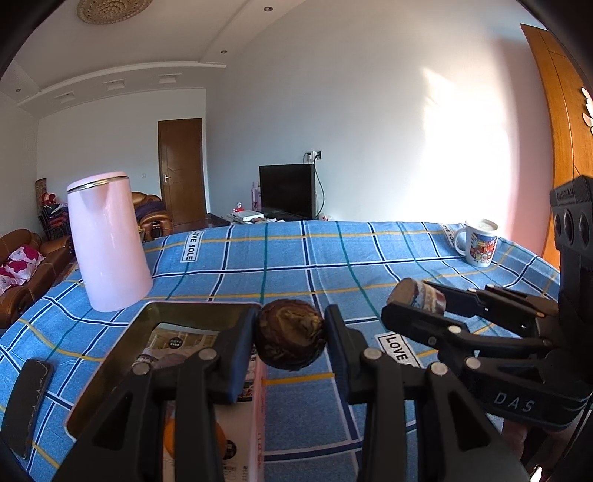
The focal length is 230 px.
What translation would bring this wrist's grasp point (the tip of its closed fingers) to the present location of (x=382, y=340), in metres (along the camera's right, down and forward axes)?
(0.108, 0.067, 0.104)

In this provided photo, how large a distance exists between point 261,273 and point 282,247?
0.07 m

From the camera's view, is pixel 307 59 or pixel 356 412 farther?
pixel 307 59

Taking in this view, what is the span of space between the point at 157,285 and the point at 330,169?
1584 millimetres

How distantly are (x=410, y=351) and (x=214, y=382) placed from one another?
0.23m

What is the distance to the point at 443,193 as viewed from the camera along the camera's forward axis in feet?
3.34

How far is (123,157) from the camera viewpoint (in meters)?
2.90

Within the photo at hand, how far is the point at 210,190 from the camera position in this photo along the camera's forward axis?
4.12 m

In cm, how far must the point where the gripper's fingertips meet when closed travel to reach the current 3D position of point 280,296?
20.4

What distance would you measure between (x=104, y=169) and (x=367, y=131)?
13.255 ft

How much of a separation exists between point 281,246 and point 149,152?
163.55 inches

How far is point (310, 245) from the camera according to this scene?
44.9 centimetres

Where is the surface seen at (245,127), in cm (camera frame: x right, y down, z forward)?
(-56.8, -161.3, 253.4)

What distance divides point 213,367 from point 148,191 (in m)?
4.36

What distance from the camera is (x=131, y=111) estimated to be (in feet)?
8.84

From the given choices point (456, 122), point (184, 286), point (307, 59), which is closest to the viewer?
point (184, 286)

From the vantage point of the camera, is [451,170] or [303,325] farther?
[451,170]

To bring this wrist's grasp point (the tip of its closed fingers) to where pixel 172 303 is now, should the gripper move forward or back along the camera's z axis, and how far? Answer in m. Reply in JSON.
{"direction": "forward", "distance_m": 0.109}

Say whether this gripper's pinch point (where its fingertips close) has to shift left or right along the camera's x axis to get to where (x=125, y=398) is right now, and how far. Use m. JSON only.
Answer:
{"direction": "left", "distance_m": 0.054}

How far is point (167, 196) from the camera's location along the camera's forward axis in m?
3.73

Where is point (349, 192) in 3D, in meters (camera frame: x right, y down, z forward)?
(0.435, -0.449, 1.574)

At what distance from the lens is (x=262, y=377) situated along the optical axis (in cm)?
16.5

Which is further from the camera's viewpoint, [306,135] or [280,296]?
[306,135]

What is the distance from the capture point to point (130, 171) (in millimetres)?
3076

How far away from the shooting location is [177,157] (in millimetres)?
3629

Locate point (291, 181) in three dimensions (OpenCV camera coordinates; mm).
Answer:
(9, -597, 1810)

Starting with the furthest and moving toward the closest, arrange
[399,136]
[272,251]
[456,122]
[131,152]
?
[131,152] > [399,136] > [456,122] > [272,251]
